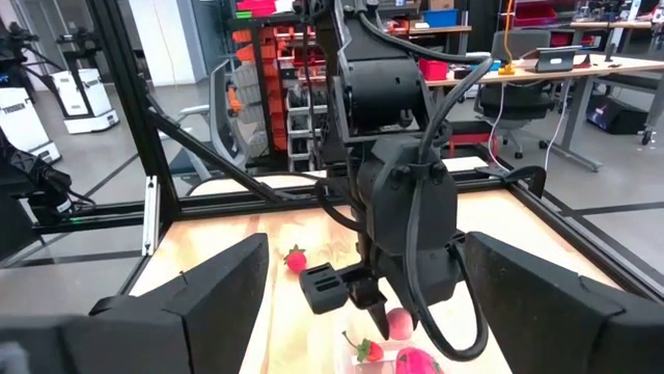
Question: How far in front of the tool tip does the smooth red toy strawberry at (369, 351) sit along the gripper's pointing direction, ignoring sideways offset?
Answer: 20.6 cm.

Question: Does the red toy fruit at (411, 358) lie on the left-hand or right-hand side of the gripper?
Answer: Right.

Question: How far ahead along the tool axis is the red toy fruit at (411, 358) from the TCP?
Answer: 16.1 cm.

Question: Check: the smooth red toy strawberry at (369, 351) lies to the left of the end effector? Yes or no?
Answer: No.

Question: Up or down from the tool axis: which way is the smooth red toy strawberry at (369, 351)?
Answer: Down.

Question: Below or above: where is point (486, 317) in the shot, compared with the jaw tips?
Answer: Below.

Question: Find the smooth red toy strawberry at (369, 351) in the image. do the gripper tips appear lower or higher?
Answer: Higher.

